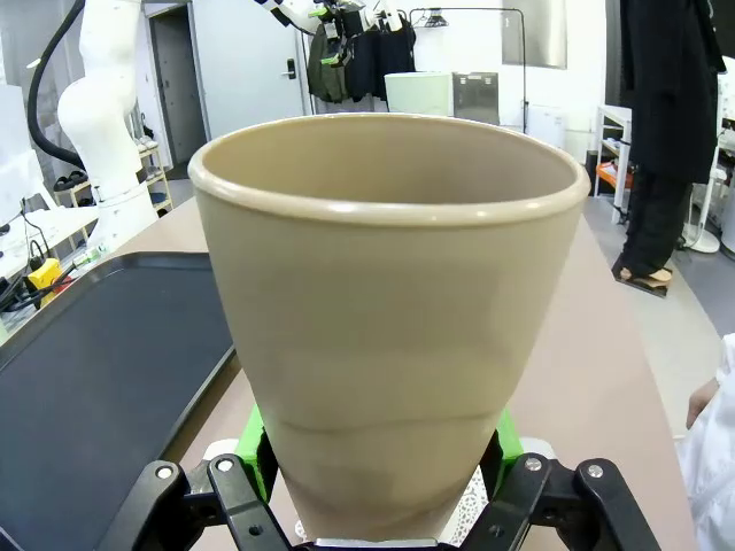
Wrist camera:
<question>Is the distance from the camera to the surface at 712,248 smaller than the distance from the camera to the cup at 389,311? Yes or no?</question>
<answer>no</answer>
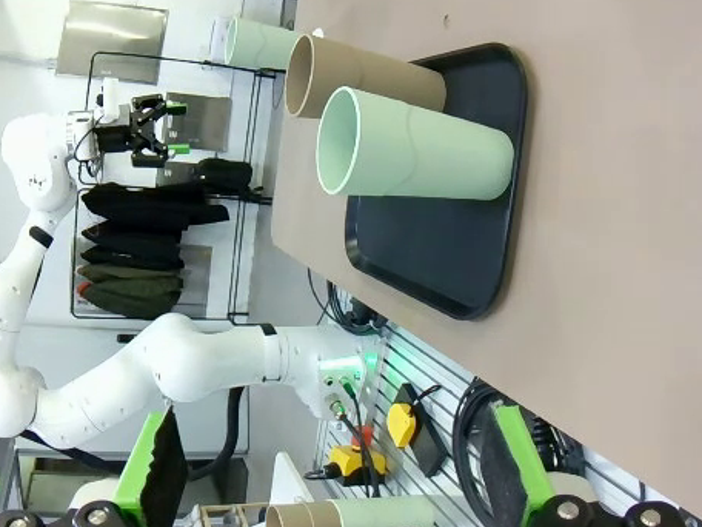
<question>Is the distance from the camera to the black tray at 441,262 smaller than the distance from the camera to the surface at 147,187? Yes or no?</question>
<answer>yes</answer>
